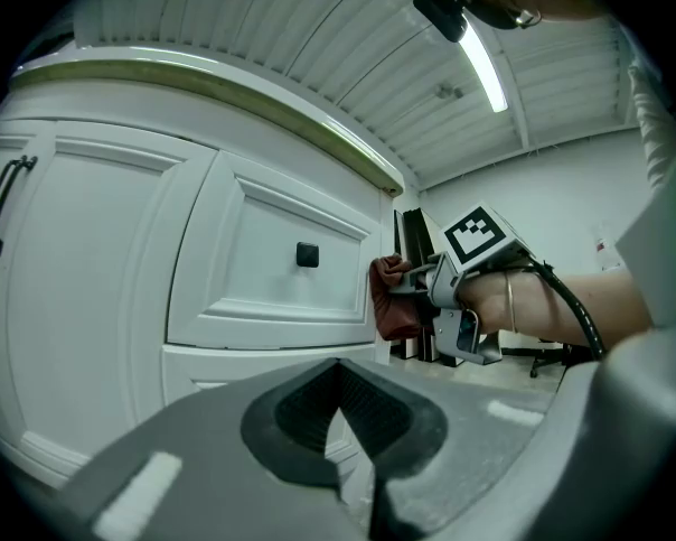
range to the cloth located at <396, 300> = 26 cm.
the point at <430, 198> z distance from camera = 256 cm.
nearest pick (the point at <271, 140>, the point at <489, 286>) = The point at <489, 286>.
distant one of the point at <344, 356>, the point at <468, 257> = The point at <344, 356>.
the point at <385, 386> observed depth = 7 cm.
depth at the point at <348, 165> = 30 cm.
the point at <271, 140> distance from the point at <385, 386> = 31 cm.
